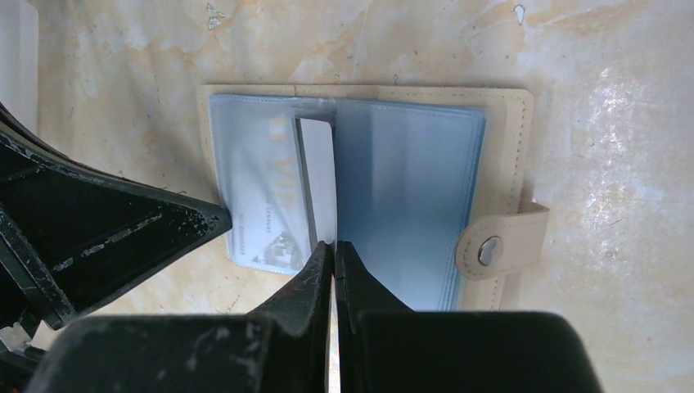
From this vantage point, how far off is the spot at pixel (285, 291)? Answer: 0.091 meters
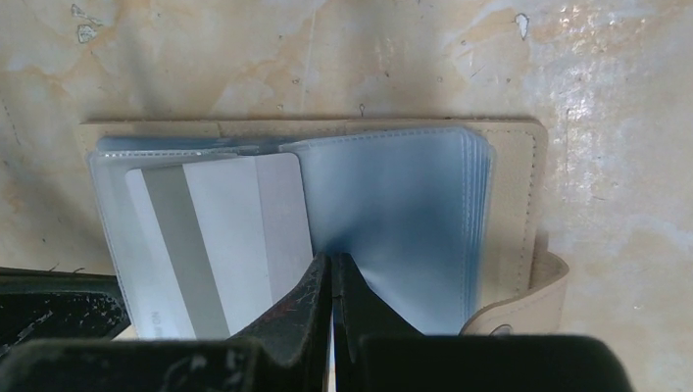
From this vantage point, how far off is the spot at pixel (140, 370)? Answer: 0.032 meters
